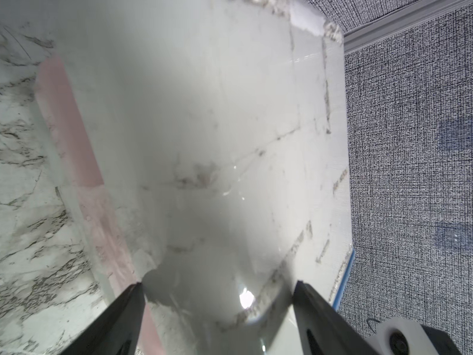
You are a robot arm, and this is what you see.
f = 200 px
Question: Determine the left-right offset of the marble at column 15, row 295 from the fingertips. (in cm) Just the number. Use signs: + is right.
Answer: -18.7

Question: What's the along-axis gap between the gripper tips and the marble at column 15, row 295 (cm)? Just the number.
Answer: 5.7

